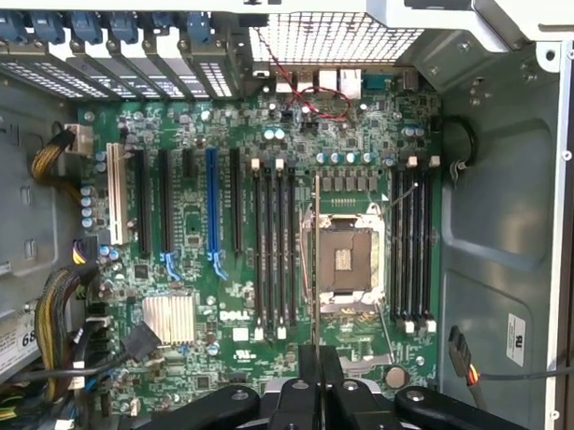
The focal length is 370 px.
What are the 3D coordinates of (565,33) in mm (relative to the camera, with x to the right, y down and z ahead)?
(140, -92, 183)

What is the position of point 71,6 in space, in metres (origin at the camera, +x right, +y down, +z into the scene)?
(-0.101, -0.098, 0.173)

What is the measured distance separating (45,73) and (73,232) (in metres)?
0.135

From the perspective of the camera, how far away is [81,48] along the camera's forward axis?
21.6cm

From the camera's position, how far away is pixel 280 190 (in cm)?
33.3

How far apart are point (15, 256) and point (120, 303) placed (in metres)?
0.103

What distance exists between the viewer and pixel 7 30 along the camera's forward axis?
0.660 ft

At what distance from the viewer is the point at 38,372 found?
0.837 ft

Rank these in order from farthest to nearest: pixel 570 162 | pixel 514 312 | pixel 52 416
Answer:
pixel 52 416 → pixel 514 312 → pixel 570 162

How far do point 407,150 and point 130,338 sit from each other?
282 mm

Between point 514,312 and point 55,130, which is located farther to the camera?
point 55,130

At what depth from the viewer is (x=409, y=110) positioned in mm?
335

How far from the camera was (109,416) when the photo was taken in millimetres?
340

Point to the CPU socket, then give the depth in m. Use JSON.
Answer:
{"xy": [345, 262], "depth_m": 0.340}

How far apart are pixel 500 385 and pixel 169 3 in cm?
29.8

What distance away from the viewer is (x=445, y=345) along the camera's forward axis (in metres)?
0.341

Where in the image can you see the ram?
(315, 262)

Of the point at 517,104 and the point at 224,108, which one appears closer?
the point at 517,104

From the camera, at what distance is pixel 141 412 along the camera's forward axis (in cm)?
34.3
